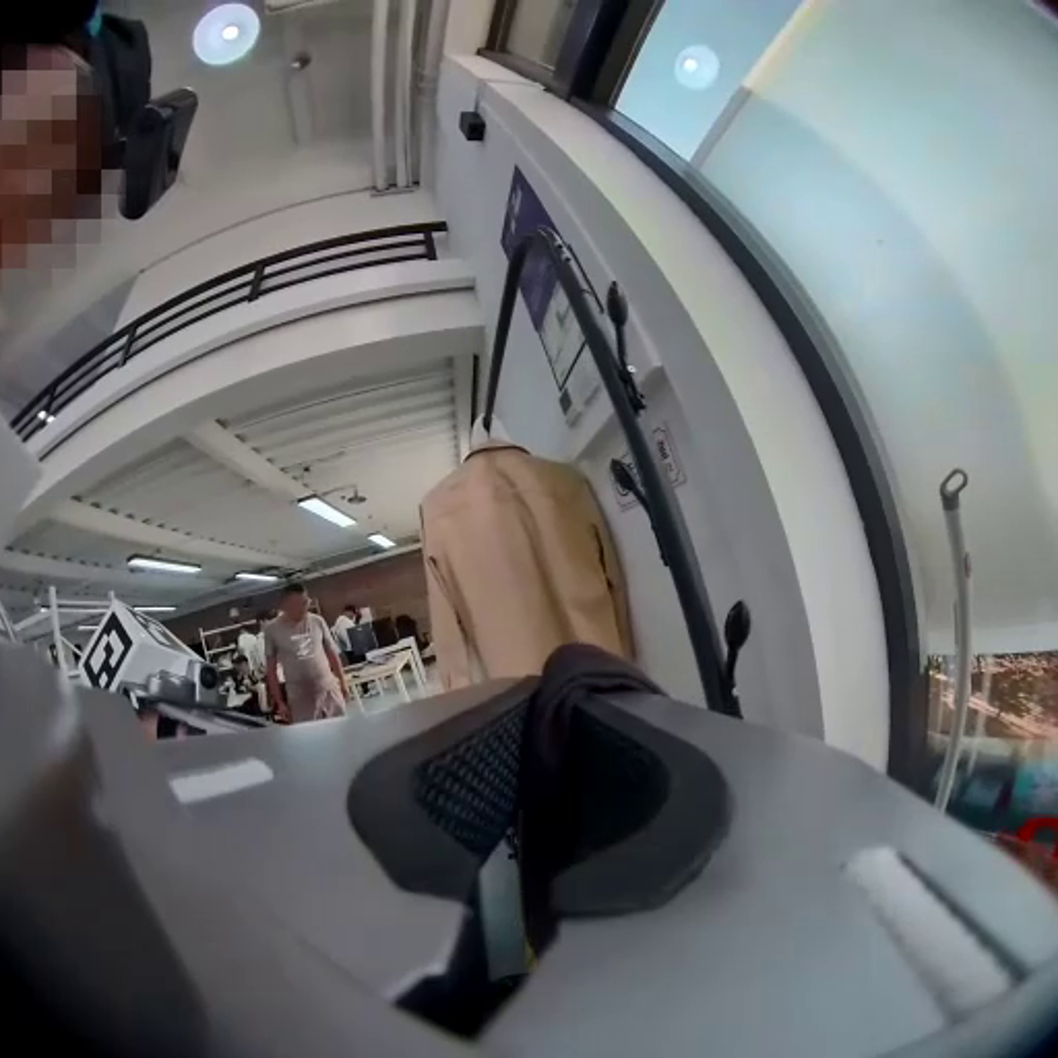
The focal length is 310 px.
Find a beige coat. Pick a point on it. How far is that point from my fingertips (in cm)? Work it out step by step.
Where the fingertips would meet: at (539, 670), depth ≈ 10.7 cm
Beige coat: at (515, 556), depth ≈ 84.9 cm
Ahead = object depth - fingertip depth = 84.9 - 10.7 = 74.2 cm
Right of the fingertips ≈ -11.1 cm
Down from the fingertips ≈ 3.8 cm
Straight-line distance = √(ahead² + right² + down²) = √(74.2² + (-11.1)² + 3.8²) = 75.1 cm
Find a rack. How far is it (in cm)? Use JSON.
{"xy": [625, 412], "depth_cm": 27.4}
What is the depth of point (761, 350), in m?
0.435
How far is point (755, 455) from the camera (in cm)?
37.3
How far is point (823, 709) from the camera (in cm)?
33.0
